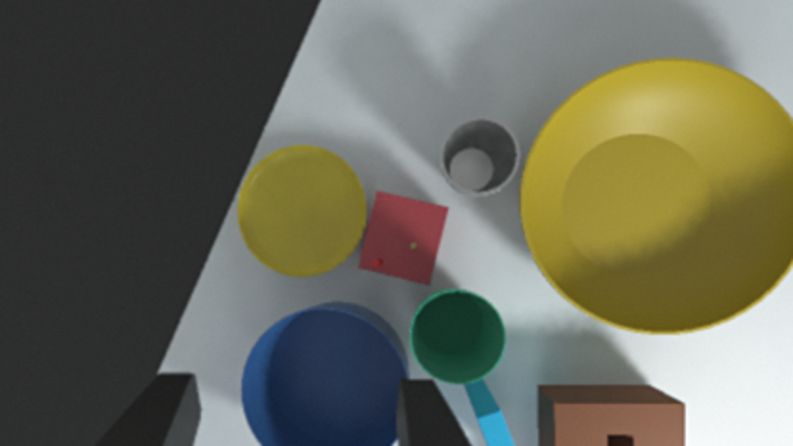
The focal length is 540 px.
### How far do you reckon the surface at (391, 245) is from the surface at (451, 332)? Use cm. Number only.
11

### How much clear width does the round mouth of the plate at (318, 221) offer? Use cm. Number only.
13

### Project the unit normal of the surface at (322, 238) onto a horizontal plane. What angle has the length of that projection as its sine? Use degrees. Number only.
0

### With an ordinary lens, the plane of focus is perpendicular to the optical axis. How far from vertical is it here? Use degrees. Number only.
86

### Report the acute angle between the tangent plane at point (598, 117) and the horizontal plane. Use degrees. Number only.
37

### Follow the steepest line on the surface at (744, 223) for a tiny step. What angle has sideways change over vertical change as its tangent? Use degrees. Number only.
52

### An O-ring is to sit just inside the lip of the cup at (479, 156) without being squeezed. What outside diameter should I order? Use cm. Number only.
6

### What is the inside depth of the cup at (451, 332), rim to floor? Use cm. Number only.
11

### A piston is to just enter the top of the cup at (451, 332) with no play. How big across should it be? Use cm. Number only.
8

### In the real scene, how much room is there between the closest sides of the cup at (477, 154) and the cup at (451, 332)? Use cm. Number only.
8

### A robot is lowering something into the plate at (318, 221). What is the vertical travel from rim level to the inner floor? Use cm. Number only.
1

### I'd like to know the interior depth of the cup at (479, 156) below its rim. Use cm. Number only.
7

